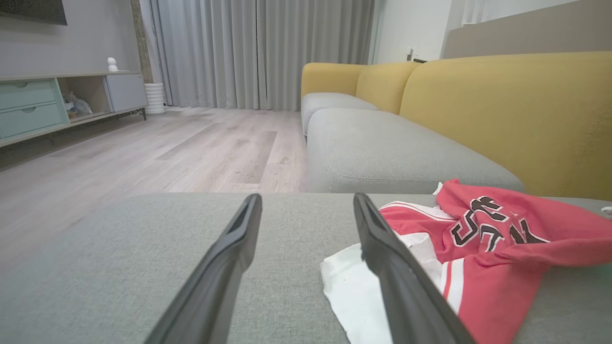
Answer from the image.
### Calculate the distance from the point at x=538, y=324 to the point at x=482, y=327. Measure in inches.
2.9 in

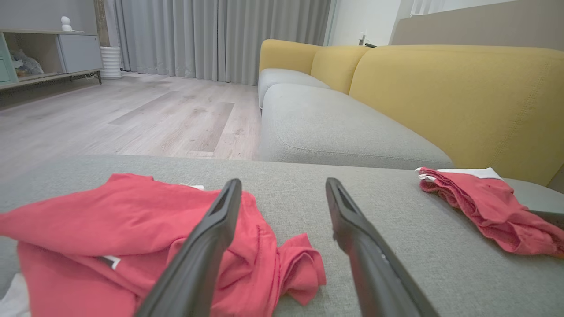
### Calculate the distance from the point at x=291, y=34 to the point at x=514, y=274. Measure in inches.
143.2 in

